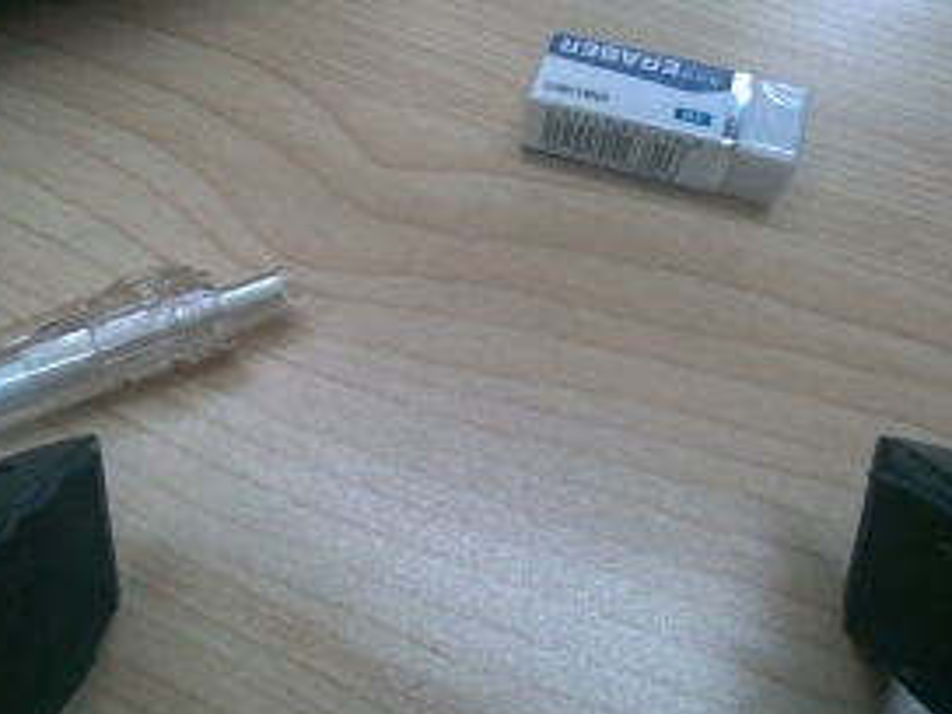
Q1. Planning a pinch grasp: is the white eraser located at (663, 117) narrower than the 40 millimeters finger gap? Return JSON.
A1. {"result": true}

